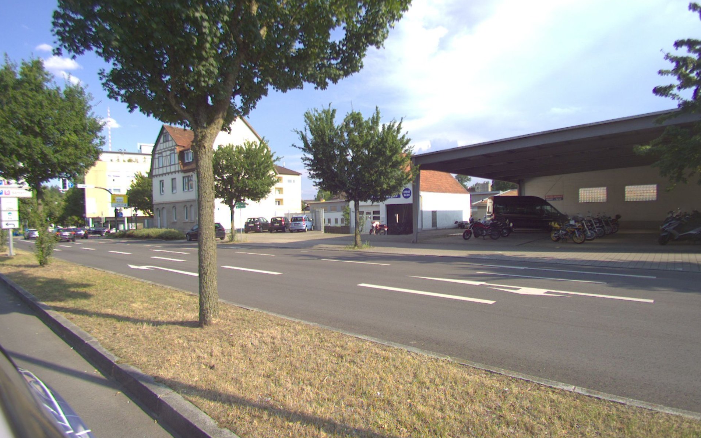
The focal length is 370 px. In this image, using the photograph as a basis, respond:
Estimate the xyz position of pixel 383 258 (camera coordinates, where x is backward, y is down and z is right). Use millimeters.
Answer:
(-14529, 1532, 1314)

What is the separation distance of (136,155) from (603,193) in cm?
7423

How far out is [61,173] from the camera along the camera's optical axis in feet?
36.6

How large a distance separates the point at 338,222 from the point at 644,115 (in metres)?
52.6

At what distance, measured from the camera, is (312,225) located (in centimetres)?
3736

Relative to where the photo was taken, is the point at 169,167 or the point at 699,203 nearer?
the point at 699,203

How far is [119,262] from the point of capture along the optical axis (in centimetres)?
1448

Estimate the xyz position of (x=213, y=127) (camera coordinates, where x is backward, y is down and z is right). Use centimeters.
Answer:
(-427, -104, -161)

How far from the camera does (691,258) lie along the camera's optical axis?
39.0ft

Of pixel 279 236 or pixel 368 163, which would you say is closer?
pixel 368 163

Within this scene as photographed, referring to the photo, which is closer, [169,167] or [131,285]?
[131,285]

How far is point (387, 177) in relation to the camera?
64.1 feet

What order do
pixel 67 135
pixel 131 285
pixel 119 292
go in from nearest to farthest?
pixel 119 292, pixel 131 285, pixel 67 135

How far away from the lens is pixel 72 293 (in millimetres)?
7243

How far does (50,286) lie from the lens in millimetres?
8035

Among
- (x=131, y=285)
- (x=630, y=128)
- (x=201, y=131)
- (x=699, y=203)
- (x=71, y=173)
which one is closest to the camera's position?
(x=201, y=131)

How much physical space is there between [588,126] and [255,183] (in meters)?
18.8

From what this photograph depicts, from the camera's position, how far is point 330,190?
19.6 metres

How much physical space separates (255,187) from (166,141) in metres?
21.6

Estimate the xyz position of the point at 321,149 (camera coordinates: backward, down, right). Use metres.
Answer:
(-19.18, -3.51, -1.54)

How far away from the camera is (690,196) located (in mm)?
27591

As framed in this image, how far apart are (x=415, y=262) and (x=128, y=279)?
8744mm

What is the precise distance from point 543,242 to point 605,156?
7209 mm
